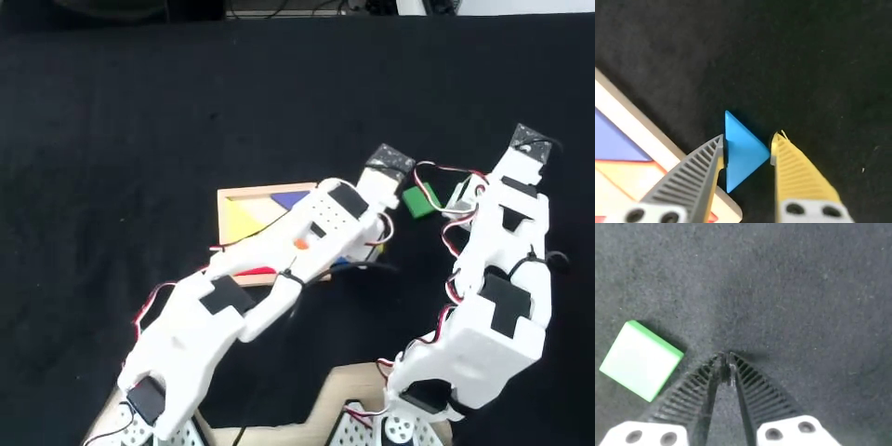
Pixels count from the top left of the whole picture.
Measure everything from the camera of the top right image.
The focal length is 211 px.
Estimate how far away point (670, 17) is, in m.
0.094
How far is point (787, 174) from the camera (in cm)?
9.2
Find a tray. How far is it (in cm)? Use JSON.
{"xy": [645, 139], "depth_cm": 10.7}
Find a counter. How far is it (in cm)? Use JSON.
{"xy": [803, 56], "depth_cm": 10.2}
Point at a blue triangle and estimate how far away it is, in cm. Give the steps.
Pixel: (743, 153)
Edge pixels: (726, 151), (768, 150)
Size in pixels = √((768 - 726)² + (151 - 150)²) = 42 px
Real size ≈ 2.2 cm
Depth = focal length × real size / size in pixels = 211 × 2.2 / 42 = 11.1 cm
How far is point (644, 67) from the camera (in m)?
0.099
